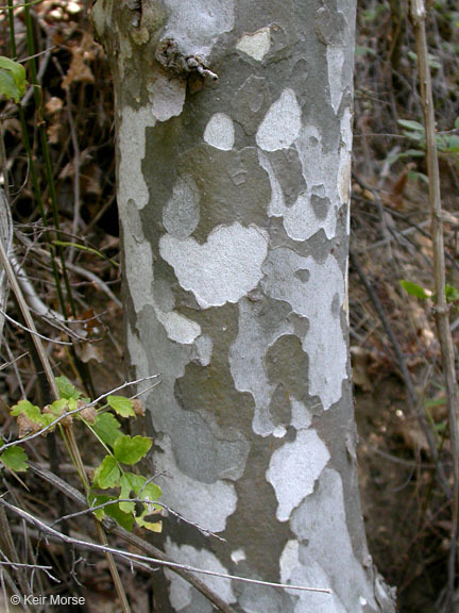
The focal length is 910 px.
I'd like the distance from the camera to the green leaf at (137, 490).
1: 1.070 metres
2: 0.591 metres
2: 0.591 metres
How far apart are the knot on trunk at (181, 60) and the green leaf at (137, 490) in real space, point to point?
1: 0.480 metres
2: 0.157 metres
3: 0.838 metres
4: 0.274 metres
4: 0.274 metres
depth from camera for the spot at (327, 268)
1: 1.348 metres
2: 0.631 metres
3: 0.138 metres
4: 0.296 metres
2: 0.631 metres
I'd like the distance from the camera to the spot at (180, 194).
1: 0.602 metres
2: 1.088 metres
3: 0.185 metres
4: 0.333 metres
1: 0.602 metres
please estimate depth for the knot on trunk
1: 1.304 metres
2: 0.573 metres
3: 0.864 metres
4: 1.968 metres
2: 0.573 metres
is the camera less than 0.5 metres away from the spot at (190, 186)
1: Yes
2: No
2: No
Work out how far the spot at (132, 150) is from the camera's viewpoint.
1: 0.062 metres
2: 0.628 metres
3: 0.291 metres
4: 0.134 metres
2: 0.628 metres
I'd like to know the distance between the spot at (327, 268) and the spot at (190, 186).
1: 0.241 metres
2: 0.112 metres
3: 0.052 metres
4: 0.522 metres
2: 0.112 metres
